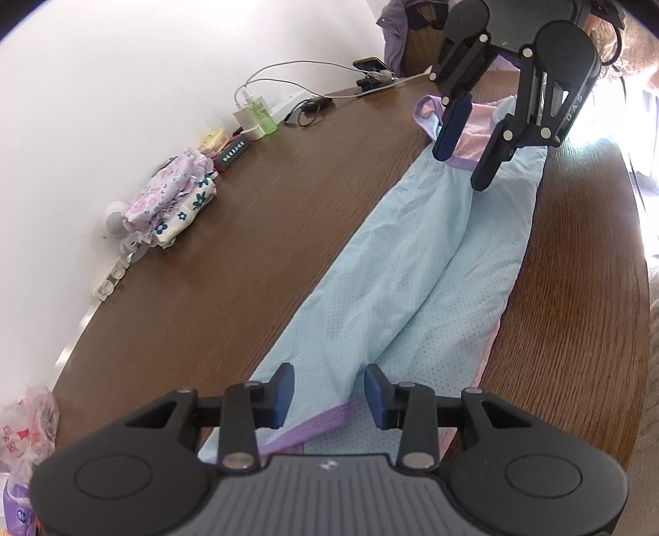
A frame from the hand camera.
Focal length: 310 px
Find the distance between the wooden table at pixel (247, 231) and the garment at pixel (415, 263). (in centimetres) Digits only.
24.1
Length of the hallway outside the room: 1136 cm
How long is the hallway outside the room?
1136 cm
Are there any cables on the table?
Yes, near the wall.
Say the depth of the garment at pixel (415, 263). (in centimetres) Digits only.
20.5
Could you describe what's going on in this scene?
Two black robotic grippers are at work over a brown wooden table, where a light blue piece of fabric with pink and purple edging is laid out. One gripper is at the far end of the fabric, while the other is in the foreground. Along the white wall are some folded patterned cloths, cables and other small items.
Estimate the distance that separates the spot at (430, 516) and the spot at (231, 355). (in centimetres) Digits only.
23.6
please estimate depth for the spot at (430, 516)
(in centimetres) Digits only.
4.1
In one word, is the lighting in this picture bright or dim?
Bright
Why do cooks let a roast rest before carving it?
Resting lets the juices settle back into the meat, so less runs out when it's cut.
